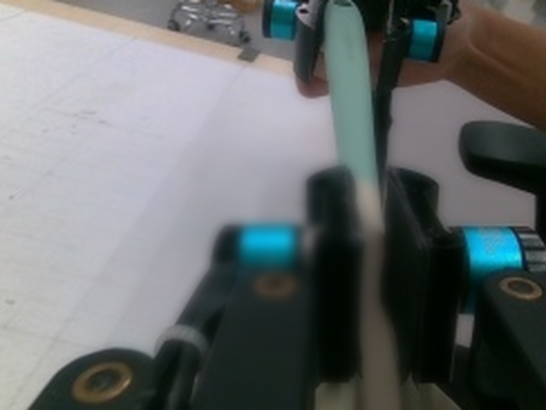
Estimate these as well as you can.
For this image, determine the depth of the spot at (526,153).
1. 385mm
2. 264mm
1

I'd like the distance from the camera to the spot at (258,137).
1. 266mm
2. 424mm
2

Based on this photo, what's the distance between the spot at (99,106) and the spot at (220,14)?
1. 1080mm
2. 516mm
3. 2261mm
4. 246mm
3

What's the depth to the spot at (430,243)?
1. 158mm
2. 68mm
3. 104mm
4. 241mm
2

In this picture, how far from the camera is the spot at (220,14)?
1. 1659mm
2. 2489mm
2

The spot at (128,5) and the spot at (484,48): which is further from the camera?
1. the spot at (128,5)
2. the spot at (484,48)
1

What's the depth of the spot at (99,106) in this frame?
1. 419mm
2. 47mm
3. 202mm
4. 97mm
1

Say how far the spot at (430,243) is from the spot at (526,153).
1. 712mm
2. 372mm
2

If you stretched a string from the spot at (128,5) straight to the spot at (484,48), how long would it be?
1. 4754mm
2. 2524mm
2

